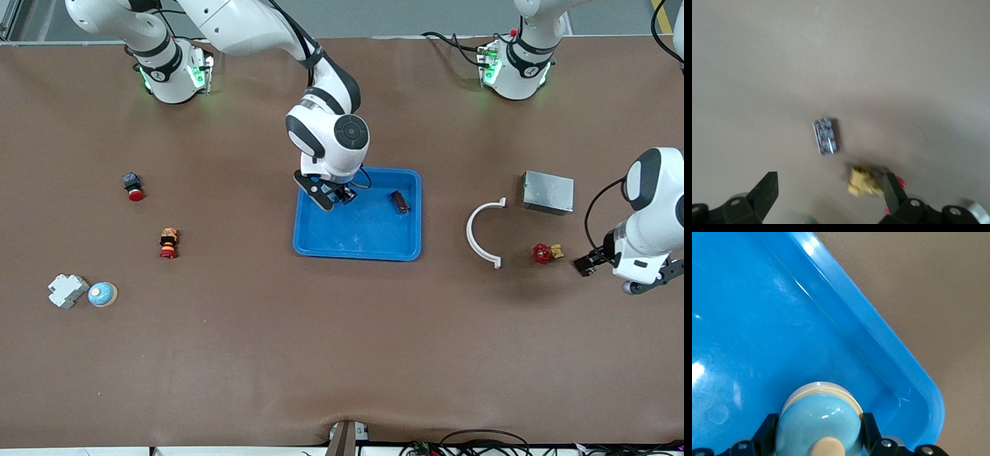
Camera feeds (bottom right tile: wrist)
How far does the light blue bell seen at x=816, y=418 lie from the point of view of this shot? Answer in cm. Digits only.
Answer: 13.2
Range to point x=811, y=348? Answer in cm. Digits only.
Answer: 17.3
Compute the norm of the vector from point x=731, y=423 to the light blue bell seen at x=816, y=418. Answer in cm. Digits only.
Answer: 7.8
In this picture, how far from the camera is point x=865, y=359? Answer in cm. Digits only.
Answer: 18.3
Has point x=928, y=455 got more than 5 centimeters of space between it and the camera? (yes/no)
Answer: yes
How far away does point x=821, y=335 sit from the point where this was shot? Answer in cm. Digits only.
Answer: 17.4
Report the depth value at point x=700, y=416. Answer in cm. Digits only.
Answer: 15.7
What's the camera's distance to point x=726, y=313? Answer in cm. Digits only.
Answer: 15.6
